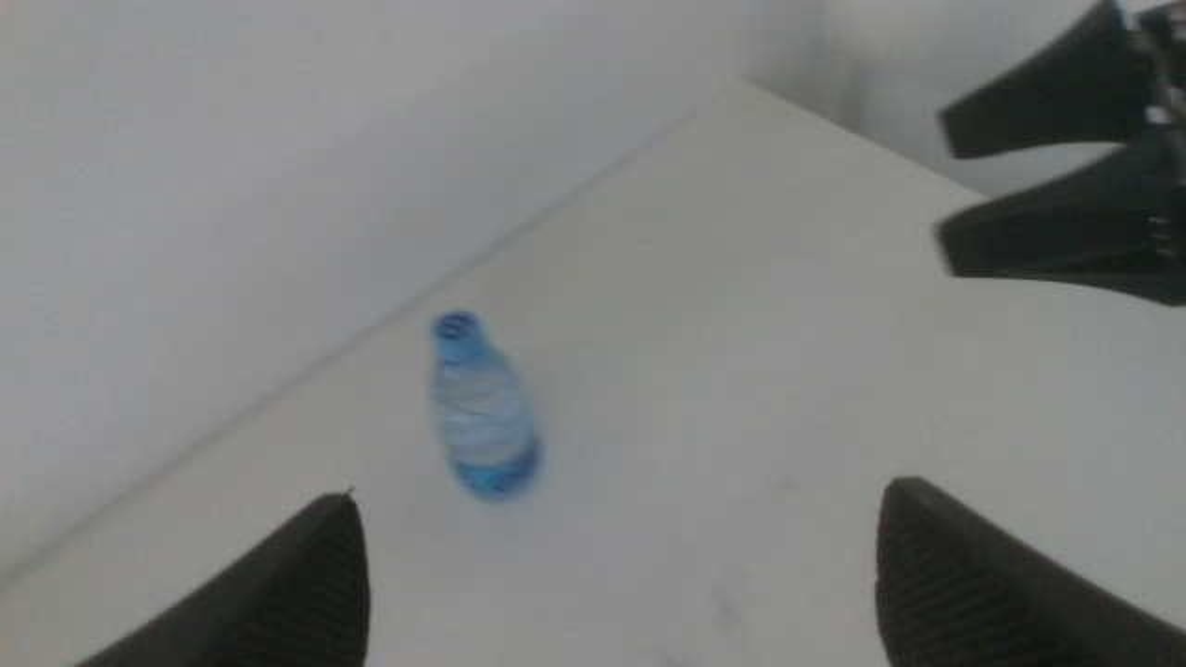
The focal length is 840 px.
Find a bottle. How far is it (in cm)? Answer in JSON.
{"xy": [479, 395], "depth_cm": 50.7}
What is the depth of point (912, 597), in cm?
10.6
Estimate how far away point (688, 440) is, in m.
0.631
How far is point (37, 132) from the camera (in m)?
0.456
